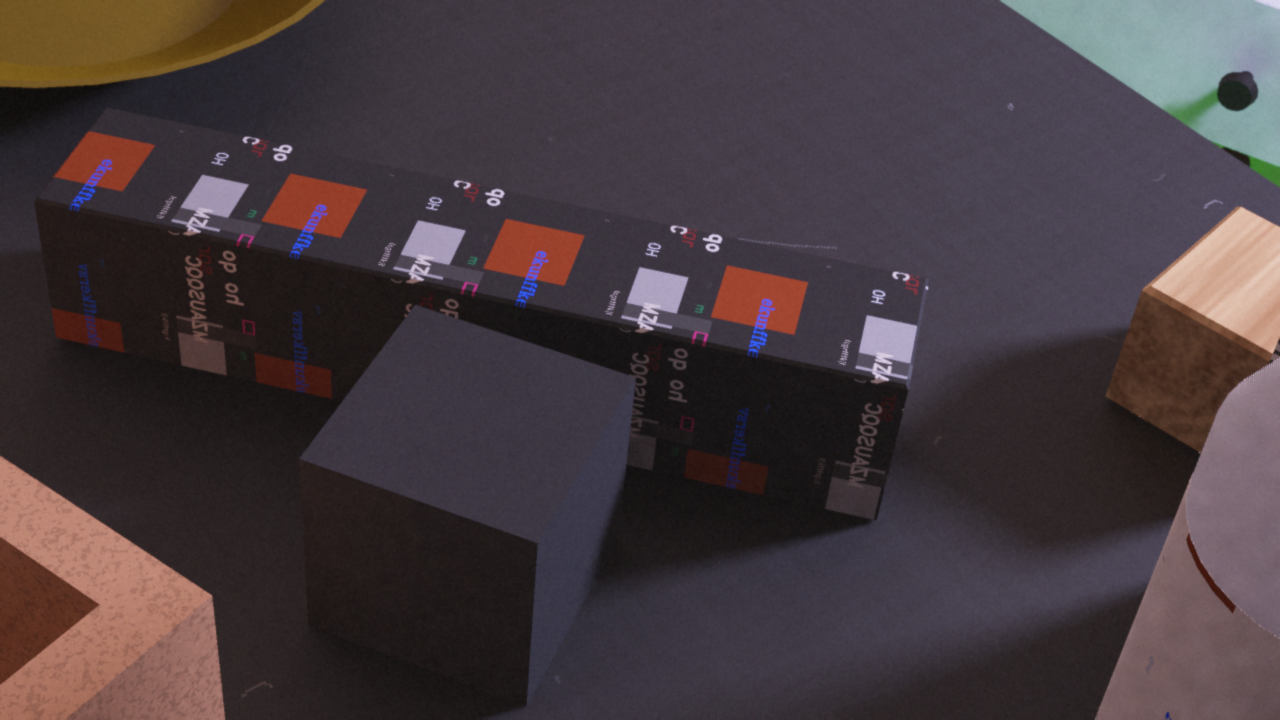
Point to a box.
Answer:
(579, 282)

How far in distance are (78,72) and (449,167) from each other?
108mm

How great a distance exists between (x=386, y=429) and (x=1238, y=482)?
0.549ft

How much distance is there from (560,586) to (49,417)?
0.14 meters

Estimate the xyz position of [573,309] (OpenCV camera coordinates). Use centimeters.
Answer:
(-1.5, -1.1, 43.4)

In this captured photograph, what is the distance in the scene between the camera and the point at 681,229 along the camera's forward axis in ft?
1.50

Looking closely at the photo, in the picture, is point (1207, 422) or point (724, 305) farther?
point (1207, 422)

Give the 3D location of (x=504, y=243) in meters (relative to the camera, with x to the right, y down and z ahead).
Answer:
(-0.031, -0.027, 0.449)

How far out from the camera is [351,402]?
15.57 inches

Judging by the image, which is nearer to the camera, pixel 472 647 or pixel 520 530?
pixel 520 530

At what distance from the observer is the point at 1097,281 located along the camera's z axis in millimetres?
526

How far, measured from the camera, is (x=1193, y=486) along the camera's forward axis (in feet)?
1.08

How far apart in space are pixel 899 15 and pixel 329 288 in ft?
0.82

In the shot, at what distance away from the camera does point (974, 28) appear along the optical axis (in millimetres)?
614

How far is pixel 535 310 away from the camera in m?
0.43

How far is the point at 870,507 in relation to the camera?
45.1cm

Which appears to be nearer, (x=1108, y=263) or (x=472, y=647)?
(x=472, y=647)

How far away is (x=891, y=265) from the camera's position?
0.52 metres
